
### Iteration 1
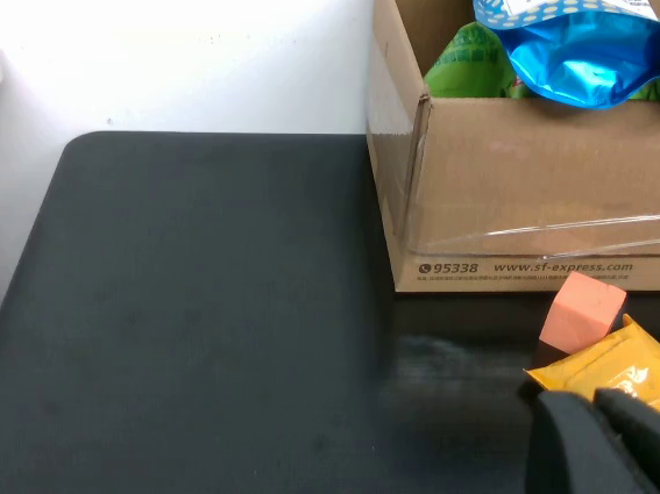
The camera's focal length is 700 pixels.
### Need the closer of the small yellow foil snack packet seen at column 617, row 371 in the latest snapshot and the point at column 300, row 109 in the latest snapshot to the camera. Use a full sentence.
The small yellow foil snack packet seen at column 617, row 371 in the latest snapshot is closest.

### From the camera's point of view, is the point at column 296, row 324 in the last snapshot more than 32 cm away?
Yes


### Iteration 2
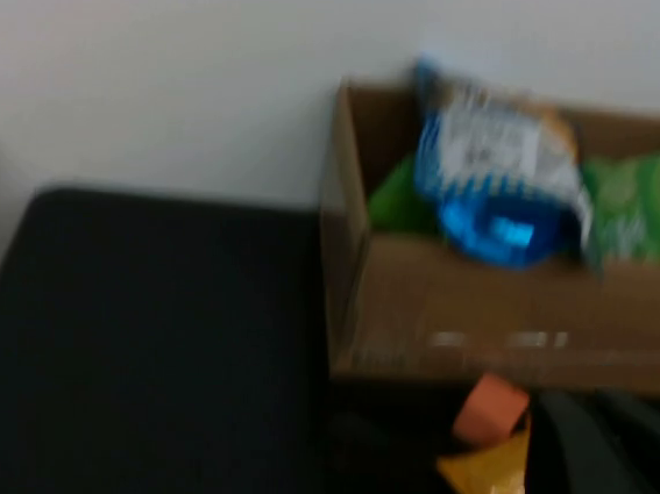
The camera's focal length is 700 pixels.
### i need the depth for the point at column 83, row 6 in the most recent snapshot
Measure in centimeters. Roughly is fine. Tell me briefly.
About 55 cm.

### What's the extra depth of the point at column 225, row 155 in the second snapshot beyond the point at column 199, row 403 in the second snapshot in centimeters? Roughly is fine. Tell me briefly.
The gap is 15 cm.


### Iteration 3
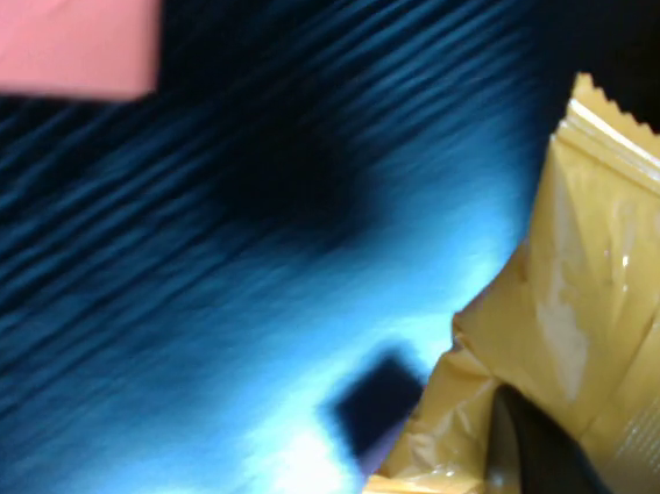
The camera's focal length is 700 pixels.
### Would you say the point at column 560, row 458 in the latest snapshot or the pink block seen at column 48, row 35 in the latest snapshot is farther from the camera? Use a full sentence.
My answer is the pink block seen at column 48, row 35 in the latest snapshot.

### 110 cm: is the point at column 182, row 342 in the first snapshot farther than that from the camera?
No

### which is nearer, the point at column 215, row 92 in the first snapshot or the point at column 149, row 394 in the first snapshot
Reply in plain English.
The point at column 149, row 394 in the first snapshot, by the look of it.

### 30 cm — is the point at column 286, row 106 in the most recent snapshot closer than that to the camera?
Yes

